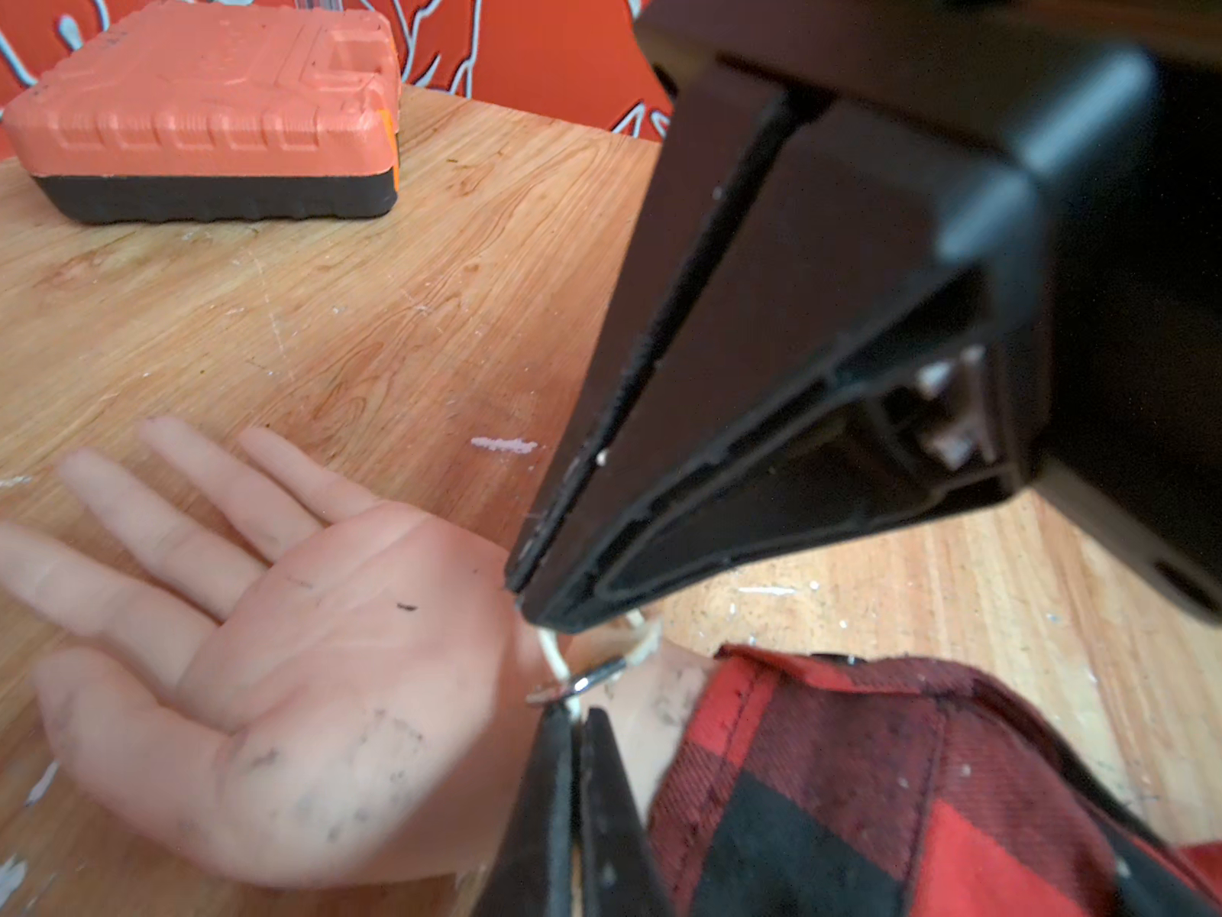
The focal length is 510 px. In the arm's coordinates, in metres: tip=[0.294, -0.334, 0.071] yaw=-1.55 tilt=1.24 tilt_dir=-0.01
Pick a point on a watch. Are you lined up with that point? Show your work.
Watch: pixel (582, 679)
Going straight down, the gripper lands at: (562, 808)
Offset right in the image: about 0.001 m
Offset up in the image: about 0.008 m
Image right, in the arm's axes = (cos(yaw), sin(yaw)) = (cos(-1.55), sin(-1.55)) = (0.021, -1.000)
Image up, in the arm's axes = (-sin(yaw), cos(yaw)) = (1.000, 0.021)
Move = offset right * image right + offset up * image up = 0.001 * (0.021, -1.000) + 0.008 * (1.000, 0.021) = (0.008, -0.001) m
New position = tip + move = (0.294, -0.334) + (0.008, -0.001) = (0.302, -0.335) m
Distance to move = sqrt(0.008^2 + (-0.001)^2) = 0.008 m
Lined up (within 0.02 m)? 0.008 < 0.02, so yes
